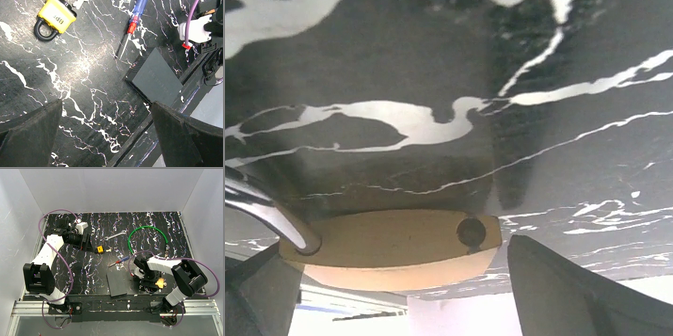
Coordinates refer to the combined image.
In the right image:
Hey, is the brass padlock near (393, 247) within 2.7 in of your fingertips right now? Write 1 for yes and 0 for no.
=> 1
